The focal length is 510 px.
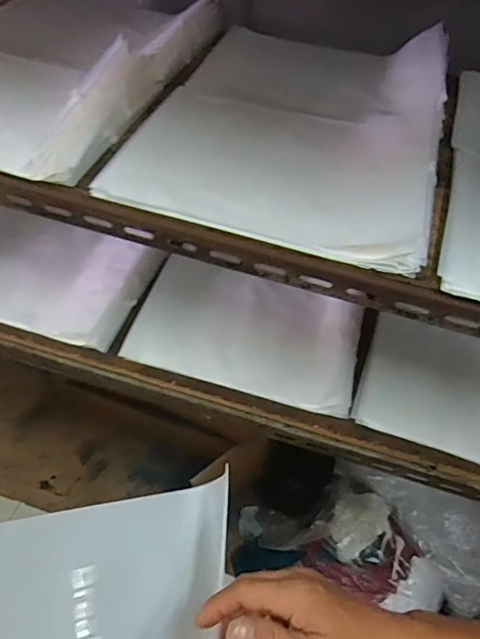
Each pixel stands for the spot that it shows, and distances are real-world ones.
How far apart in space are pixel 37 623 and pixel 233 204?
1.393 ft

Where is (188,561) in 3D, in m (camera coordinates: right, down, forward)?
(-0.045, 0.210, 0.439)

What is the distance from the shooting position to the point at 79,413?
1.41 meters

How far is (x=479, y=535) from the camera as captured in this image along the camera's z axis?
112.2cm

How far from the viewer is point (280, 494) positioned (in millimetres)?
1403

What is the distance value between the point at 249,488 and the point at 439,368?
2.571ft

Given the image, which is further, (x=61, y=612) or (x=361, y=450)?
(x=361, y=450)

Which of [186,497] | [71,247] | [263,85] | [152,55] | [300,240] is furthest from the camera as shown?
[71,247]

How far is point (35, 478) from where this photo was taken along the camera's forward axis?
4.491 ft

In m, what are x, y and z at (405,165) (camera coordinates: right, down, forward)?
(0.182, -0.170, 0.559)

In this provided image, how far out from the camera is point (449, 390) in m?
0.78

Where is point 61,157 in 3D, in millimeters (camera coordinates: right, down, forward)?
(-192, -175, 545)

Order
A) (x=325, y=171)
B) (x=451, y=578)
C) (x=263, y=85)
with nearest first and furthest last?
(x=325, y=171) → (x=263, y=85) → (x=451, y=578)

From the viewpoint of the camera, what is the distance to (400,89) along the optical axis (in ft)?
2.43

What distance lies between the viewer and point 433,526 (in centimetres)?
117.2

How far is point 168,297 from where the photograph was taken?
0.87 m

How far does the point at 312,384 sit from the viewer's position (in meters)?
0.76

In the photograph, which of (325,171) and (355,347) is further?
(355,347)

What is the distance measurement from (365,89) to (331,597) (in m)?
0.72

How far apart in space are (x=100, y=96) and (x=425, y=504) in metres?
1.09

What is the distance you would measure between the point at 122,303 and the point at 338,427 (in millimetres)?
394

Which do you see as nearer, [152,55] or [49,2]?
[152,55]

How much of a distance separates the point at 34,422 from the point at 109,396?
0.21 meters
